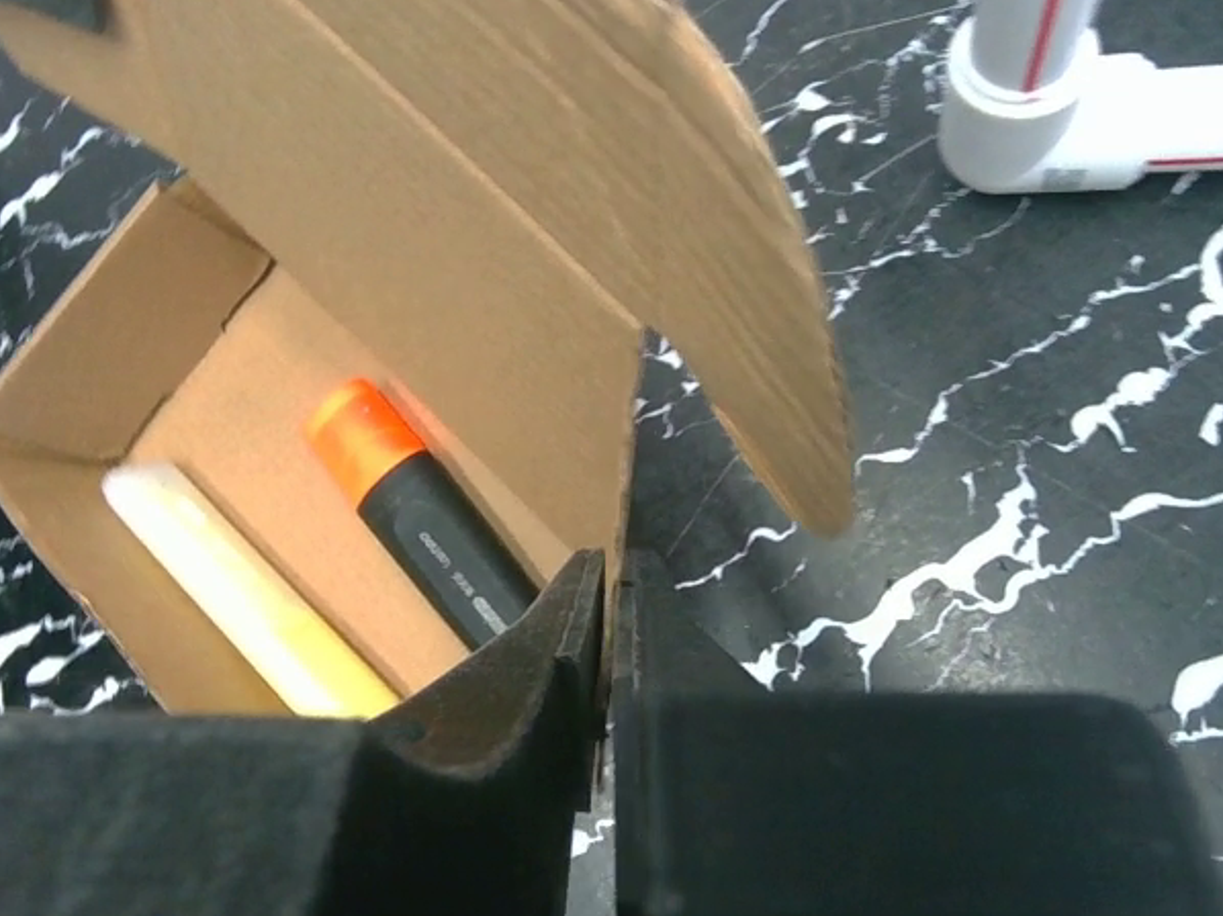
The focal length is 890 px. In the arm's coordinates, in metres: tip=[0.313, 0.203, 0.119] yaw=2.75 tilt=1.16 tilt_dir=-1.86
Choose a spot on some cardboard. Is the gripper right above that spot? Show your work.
Cardboard: pixel (489, 195)
Going straight down, the gripper lands at: (704, 626)
Error right in the picture: about -0.007 m
Error up in the picture: about 0.047 m
Picture right, in the arm's axes = (cos(yaw), sin(yaw)) = (cos(2.75), sin(2.75)) = (-0.924, 0.382)
Picture up, in the arm's axes = (-sin(yaw), cos(yaw)) = (-0.382, -0.924)
Move = error right * picture right + error up * picture up = -0.007 * (-0.924, 0.382) + 0.047 * (-0.382, -0.924) = (-0.011, -0.046) m
New position = tip + move = (0.313, 0.203) + (-0.011, -0.046) = (0.302, 0.157) m
Length of the move = sqrt((-0.011)^2 + (-0.046)^2) = 0.047 m
Lined up (within 0.02 m)? 0.047 >= 0.02, so no
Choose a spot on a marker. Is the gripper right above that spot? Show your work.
Marker: pixel (422, 518)
Going straight down, the gripper lands at: (704, 626)
Error right in the picture: about -0.075 m
Error up in the picture: about 0.029 m
Picture right, in the arm's axes = (cos(yaw), sin(yaw)) = (cos(2.75), sin(2.75)) = (-0.924, 0.382)
Picture up, in the arm's axes = (-sin(yaw), cos(yaw)) = (-0.382, -0.924)
Move = error right * picture right + error up * picture up = -0.075 * (-0.924, 0.382) + 0.029 * (-0.382, -0.924) = (0.058, -0.055) m
New position = tip + move = (0.313, 0.203) + (0.058, -0.055) = (0.371, 0.148) m
Length of the move = sqrt(0.058^2 + (-0.055)^2) = 0.080 m
Lined up (within 0.02 m)? 0.080 >= 0.02, so no
